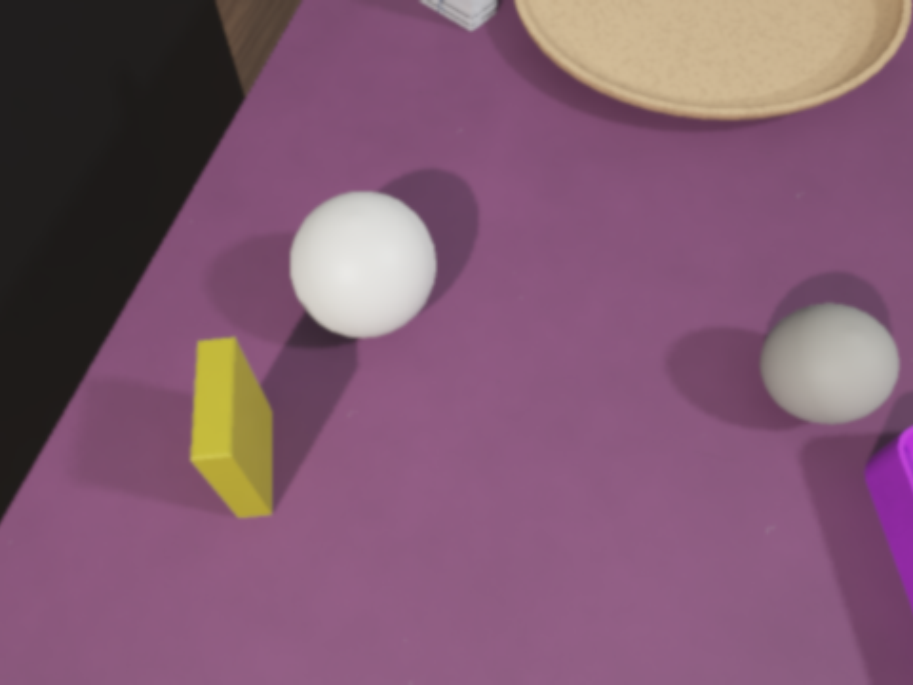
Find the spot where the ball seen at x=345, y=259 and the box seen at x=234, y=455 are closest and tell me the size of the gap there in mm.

34 millimeters

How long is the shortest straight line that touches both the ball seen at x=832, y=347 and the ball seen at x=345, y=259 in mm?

123 millimeters

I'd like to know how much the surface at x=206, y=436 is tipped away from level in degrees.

0°

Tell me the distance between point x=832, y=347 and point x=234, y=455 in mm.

199 millimeters

